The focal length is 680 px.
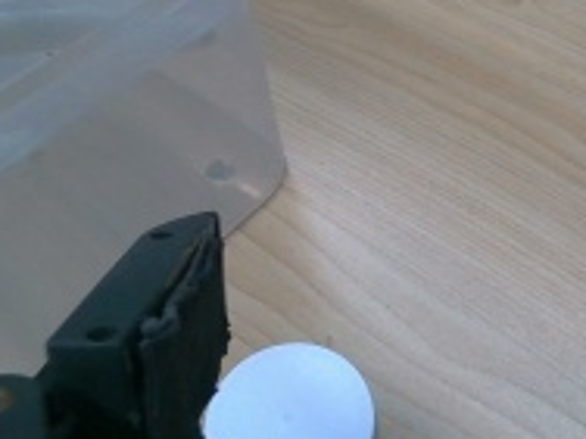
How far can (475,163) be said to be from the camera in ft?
0.876

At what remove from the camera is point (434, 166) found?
270 mm

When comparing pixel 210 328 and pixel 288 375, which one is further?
pixel 288 375

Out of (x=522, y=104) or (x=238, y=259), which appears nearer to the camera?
(x=238, y=259)

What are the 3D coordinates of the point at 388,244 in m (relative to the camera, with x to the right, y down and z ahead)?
(0.036, 0.009, 0.250)

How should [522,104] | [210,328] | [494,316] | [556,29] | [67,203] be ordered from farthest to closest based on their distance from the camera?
1. [556,29]
2. [522,104]
3. [494,316]
4. [67,203]
5. [210,328]

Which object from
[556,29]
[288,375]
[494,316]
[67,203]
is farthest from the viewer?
[556,29]

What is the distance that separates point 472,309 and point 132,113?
12.6 centimetres

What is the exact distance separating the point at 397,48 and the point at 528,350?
0.164m

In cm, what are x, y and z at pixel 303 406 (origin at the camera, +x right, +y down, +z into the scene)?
(0.3, 4.4, 16.1)

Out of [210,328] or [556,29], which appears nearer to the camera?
[210,328]

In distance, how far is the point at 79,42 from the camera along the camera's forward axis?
0.175 metres

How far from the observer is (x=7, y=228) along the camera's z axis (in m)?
0.190

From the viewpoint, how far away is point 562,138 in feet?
0.879

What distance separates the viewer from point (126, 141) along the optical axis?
20.5 centimetres

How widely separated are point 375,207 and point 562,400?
99 millimetres

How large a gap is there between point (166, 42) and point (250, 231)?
0.091 metres

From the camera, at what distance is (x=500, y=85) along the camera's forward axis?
29.2cm

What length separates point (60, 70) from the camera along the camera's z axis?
0.574ft

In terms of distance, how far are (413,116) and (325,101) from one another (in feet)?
0.132

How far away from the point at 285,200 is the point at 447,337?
0.282ft

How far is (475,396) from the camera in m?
0.209

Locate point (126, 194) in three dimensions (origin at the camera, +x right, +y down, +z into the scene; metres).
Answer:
(-0.051, -0.008, 0.218)
